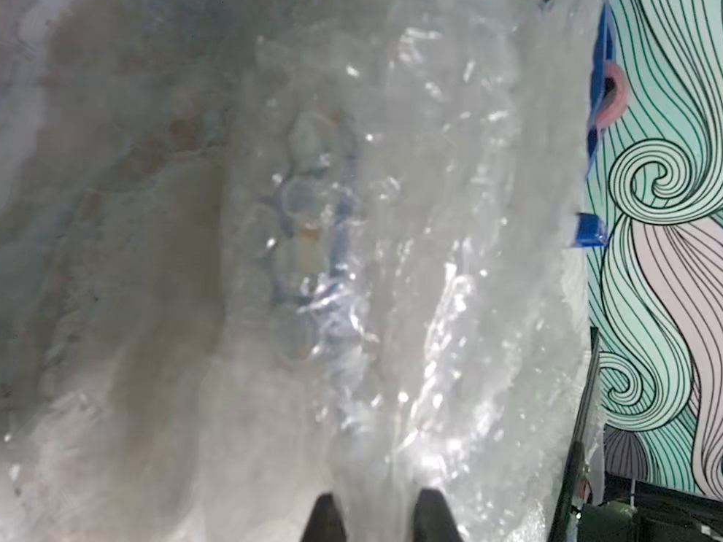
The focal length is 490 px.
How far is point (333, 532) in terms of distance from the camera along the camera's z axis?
3.32 inches

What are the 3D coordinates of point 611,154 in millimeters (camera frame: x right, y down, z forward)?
(341, -150, 644)

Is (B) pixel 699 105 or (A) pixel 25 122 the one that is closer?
(A) pixel 25 122

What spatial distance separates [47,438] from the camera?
104 millimetres

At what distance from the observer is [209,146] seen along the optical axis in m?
0.129

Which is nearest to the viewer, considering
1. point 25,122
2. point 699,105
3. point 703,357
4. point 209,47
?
point 25,122

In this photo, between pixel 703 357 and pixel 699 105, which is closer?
pixel 699 105

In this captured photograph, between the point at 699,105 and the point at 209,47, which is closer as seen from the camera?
the point at 209,47

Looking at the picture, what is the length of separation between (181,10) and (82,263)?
0.204ft

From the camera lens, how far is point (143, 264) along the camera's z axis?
11.7 centimetres

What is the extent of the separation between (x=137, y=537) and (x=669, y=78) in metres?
0.687

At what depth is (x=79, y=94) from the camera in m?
0.102

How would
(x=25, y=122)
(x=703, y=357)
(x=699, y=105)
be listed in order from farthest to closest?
(x=703, y=357), (x=699, y=105), (x=25, y=122)

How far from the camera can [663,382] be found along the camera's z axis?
2.477ft

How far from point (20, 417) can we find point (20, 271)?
0.026 m

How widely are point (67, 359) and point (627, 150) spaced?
0.694 meters

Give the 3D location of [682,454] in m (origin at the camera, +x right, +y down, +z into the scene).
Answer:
(0.519, 0.274, 0.798)

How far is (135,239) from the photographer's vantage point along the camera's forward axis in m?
0.115

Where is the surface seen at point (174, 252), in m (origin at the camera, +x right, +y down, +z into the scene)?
(-0.046, -0.005, 0.123)

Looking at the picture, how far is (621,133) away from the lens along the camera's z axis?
2.056 ft

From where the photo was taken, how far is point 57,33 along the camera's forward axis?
9.7 centimetres

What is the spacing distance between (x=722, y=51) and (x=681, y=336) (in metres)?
0.374

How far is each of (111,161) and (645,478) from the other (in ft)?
3.235
